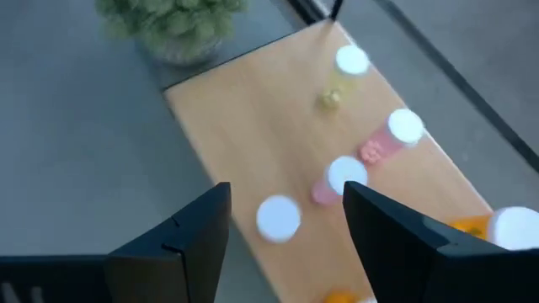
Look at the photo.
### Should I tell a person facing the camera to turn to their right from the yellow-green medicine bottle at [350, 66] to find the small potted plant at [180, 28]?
Yes.

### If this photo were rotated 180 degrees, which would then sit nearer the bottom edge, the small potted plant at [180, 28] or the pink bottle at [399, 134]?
The small potted plant.

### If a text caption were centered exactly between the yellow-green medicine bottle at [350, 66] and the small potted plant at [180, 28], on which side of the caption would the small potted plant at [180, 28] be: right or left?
Left.

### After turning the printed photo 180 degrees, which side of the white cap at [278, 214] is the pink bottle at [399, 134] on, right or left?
Left.

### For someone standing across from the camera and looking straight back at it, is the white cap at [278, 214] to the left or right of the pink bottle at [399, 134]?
Right.

